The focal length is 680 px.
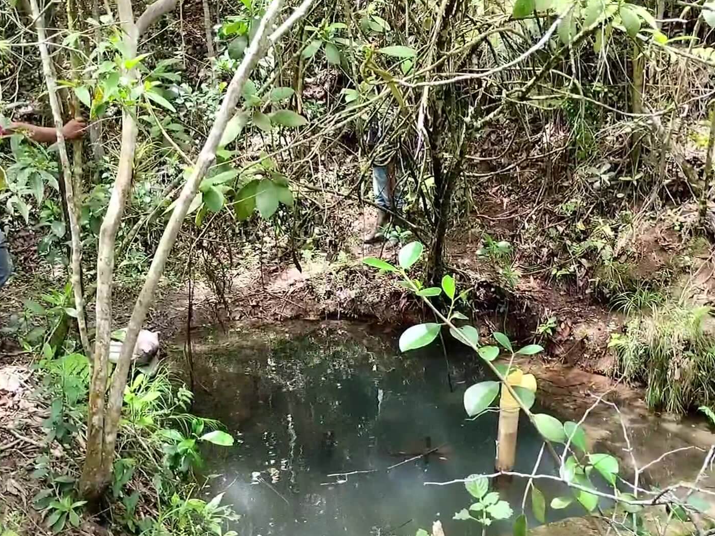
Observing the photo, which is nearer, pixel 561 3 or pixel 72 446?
pixel 561 3

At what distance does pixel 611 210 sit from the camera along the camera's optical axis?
16.9 ft

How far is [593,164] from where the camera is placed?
16.8 ft

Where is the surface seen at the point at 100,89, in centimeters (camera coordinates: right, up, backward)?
(-76, 53, -202)

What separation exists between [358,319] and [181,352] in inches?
51.9

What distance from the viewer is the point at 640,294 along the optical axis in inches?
179

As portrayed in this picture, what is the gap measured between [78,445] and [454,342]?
9.76 ft

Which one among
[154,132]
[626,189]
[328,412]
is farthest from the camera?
[626,189]

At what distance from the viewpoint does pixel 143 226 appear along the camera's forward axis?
340cm

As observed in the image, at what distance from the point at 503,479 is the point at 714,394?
4.63 feet

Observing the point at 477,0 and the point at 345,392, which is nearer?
the point at 477,0

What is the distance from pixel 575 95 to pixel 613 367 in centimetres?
186

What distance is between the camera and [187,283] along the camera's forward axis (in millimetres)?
5099

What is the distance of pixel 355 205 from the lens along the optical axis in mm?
5321

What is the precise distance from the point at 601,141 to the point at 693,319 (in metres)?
1.56

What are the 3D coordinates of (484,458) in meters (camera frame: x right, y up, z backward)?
(0.72, -1.07, -3.84)

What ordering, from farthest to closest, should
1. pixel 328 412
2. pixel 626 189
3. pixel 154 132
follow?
pixel 626 189
pixel 328 412
pixel 154 132

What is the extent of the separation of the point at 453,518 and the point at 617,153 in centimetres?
321

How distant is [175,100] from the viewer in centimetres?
379

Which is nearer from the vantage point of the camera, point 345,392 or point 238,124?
point 238,124

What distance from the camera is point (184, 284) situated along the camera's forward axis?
5.08m

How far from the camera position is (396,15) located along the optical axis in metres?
3.87

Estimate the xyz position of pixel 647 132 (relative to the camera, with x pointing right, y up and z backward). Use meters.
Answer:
(2.03, 0.95, -4.79)
